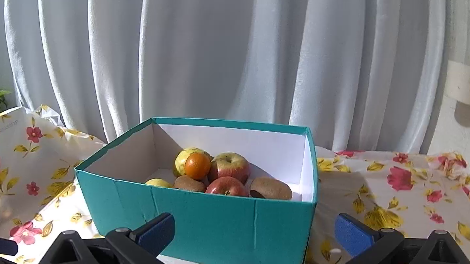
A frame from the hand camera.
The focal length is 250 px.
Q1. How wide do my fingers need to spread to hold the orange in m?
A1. 0.038

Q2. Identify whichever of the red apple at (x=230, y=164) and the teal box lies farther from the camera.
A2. red apple

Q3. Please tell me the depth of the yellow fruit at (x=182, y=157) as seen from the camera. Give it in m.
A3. 0.395

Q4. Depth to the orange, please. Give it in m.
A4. 0.354

